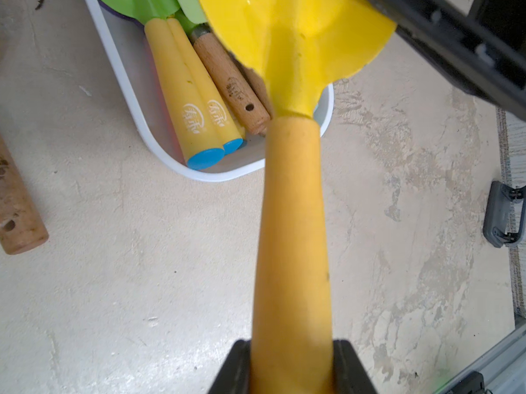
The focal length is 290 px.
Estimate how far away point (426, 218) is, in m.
0.427
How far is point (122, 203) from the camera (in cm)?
22.7
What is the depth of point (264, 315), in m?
0.075
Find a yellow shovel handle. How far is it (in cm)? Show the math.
Pixel: (300, 335)
Edges: (255, 286), (329, 286)
Size in the image = 329 - 255 = 74 px
Actual size ~ 2.0 cm
Depth = focal length * actual size / size in the image = 290 * 2.0 / 74 = 7.8 cm
